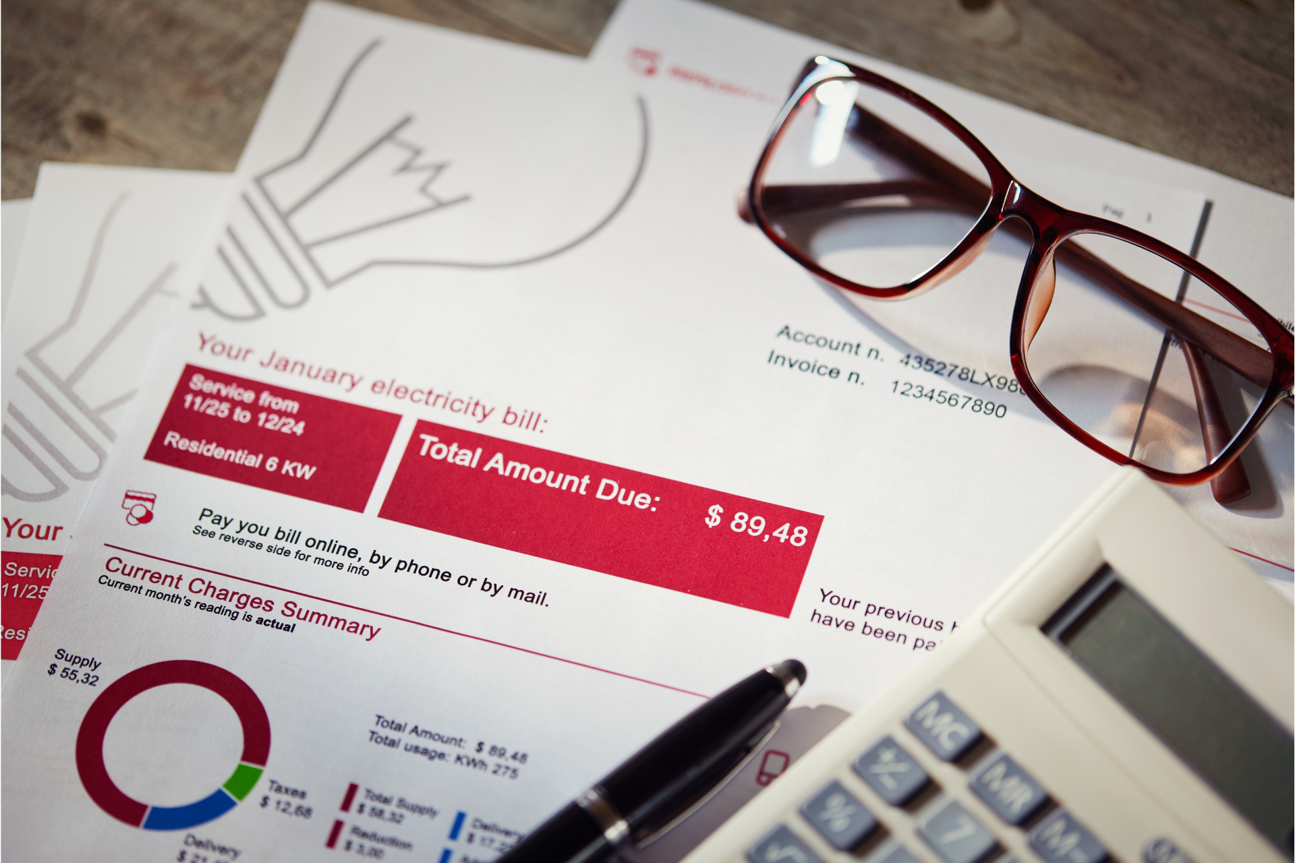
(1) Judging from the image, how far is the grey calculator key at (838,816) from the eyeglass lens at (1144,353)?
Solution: 5.0 inches
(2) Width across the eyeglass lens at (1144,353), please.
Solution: 2.2 inches
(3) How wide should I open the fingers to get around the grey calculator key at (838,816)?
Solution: 0.4 inches
